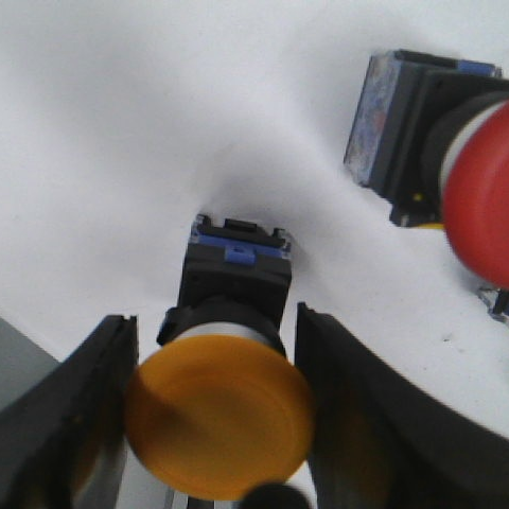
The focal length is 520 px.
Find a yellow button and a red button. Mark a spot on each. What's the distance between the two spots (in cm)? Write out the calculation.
Yellow button: pixel (220, 413), depth ≈ 10.1 cm
Red button: pixel (497, 196), depth ≈ 8.7 cm
Offset in the image plane ≈ 6.2 cm
Depth offset = 10.1 - 8.7 = 1.4 cm
Total distance = sqrt(offset in the image plane^2 + depth offset^2) = sqrt(6.2^2 + 1.4^2) = 6.4 cm
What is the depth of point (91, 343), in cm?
10.6
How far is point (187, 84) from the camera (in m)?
0.153
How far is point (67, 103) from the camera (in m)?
0.154
